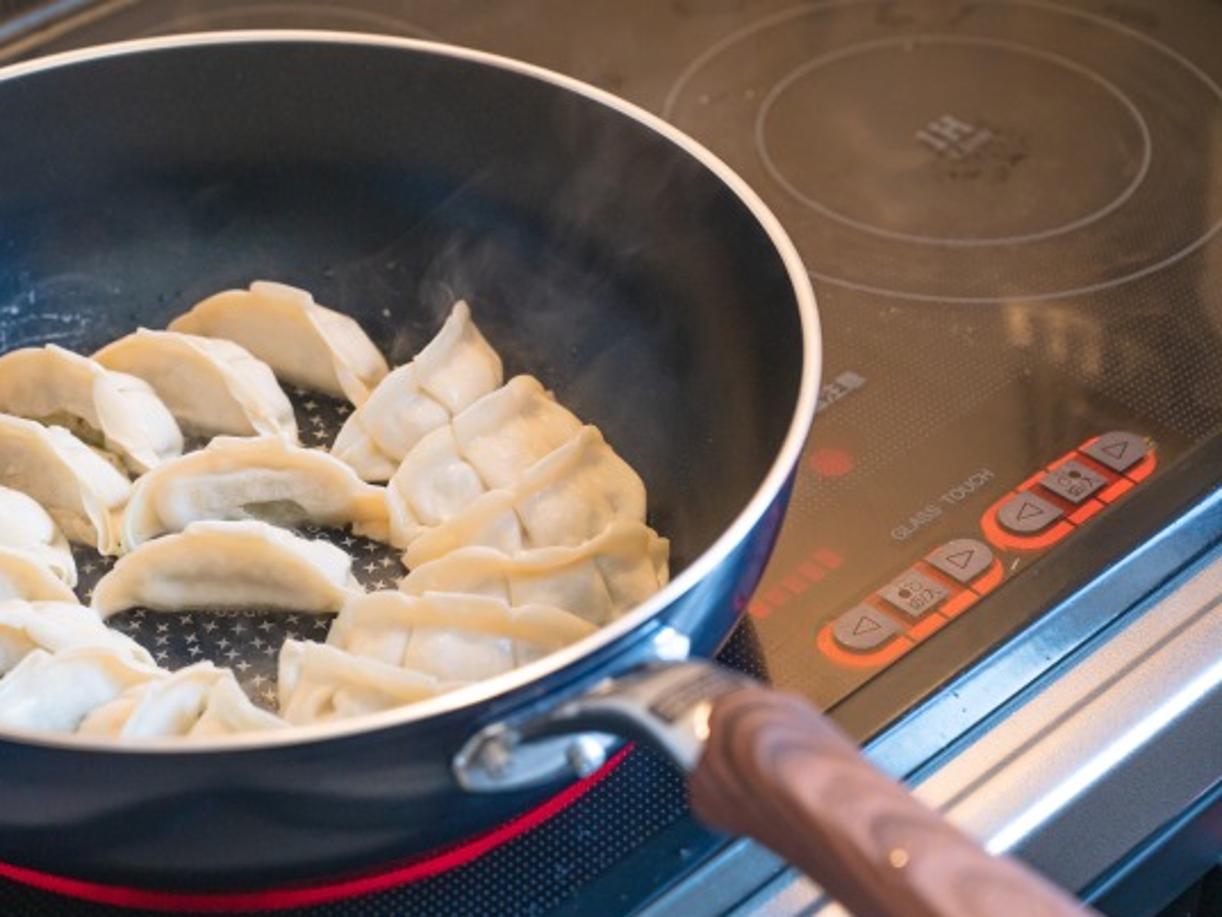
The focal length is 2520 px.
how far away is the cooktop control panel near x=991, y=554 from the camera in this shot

The depth of the cooktop control panel near x=991, y=554 is 716 millimeters.

